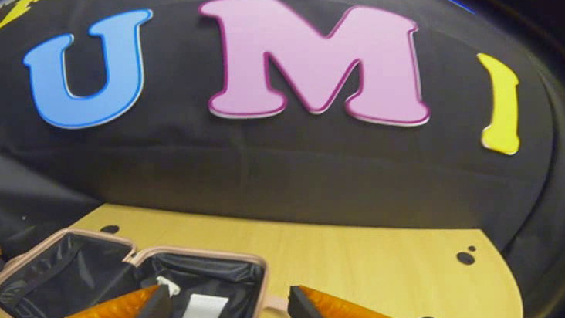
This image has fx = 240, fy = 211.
Would you say pixel x=169, y=47 lies more than 20 centimetres from where the camera is? (Y/N)
Y
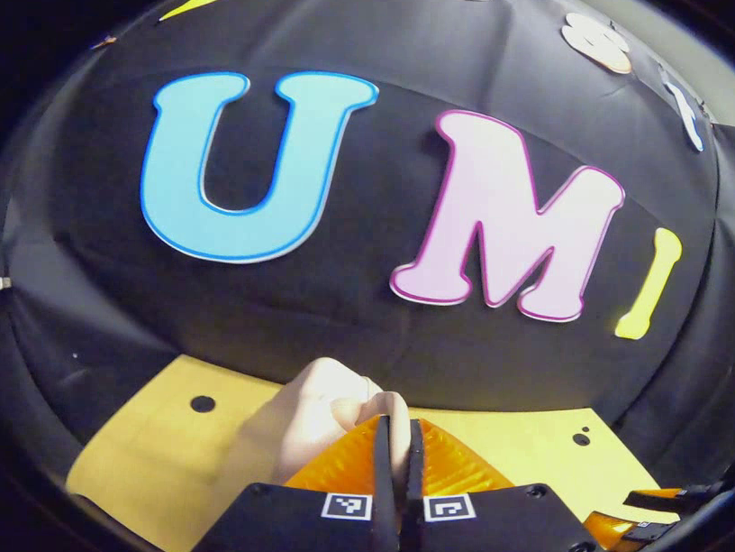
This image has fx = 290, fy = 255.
Would you say pixel x=243, y=137 lies more than 20 centimetres from where the camera is? (Y/N)
Y
